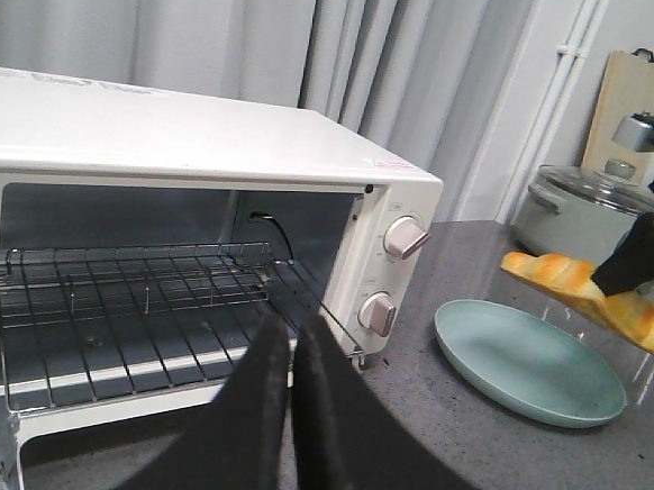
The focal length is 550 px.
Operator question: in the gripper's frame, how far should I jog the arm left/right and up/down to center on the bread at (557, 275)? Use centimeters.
Right by 23.3 cm and down by 16.1 cm.

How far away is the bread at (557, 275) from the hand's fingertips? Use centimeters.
43.5 cm.

